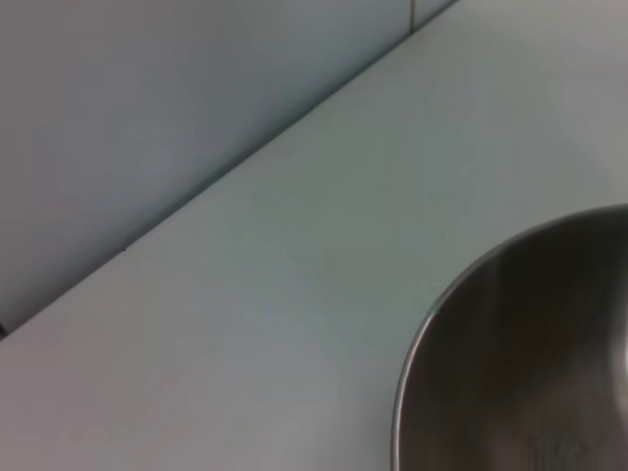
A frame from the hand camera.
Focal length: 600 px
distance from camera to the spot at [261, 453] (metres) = 0.285
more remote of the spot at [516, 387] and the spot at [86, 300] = spot at [86, 300]
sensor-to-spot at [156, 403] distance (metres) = 0.309
